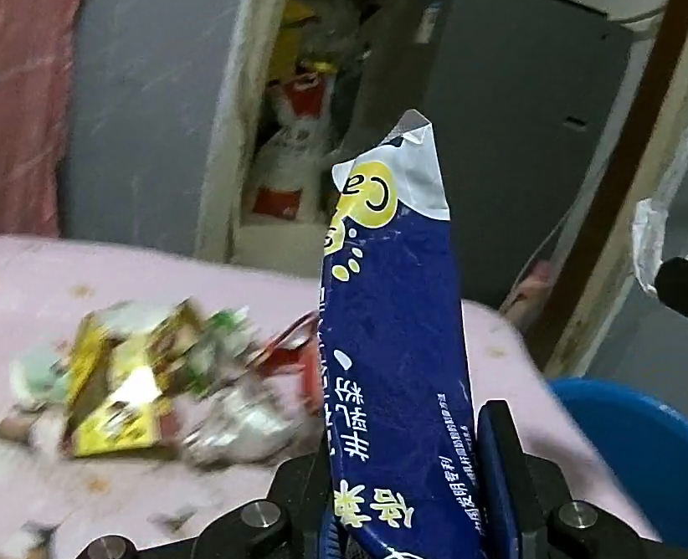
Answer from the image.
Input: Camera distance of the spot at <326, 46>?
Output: 1552 millimetres
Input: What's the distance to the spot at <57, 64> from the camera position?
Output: 481 millimetres
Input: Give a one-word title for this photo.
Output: Cleanup
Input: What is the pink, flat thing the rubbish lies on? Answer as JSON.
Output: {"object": "table"}
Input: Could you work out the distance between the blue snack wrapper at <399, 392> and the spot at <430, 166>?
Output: 78 millimetres
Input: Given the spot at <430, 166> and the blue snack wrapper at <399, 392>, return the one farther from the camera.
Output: The spot at <430, 166>
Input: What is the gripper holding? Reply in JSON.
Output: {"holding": "dark blue and white packet"}
